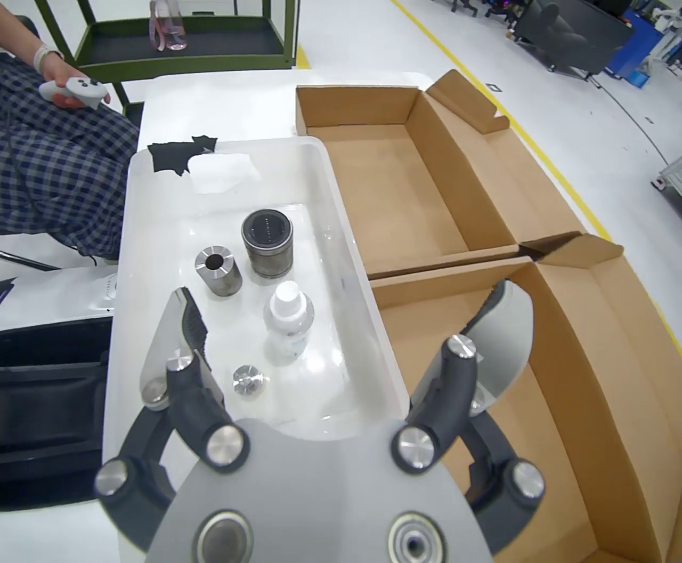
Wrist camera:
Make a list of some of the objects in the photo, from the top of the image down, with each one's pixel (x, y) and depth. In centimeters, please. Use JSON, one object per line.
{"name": "clear plastic bottle", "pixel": [167, 30], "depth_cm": 77.5}
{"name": "green metal cart", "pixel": [115, 52], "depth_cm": 74.1}
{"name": "black tape", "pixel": [175, 157], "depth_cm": 26.0}
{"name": "brown cardboard box", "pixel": [432, 178], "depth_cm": 42.0}
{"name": "small metal cylinder", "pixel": [267, 237], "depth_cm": 26.3}
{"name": "small metal cylinder", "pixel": [216, 265], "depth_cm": 27.0}
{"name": "white plastic bin", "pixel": [348, 378], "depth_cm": 27.4}
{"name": "small metal cylinder", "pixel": [248, 380], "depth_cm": 21.8}

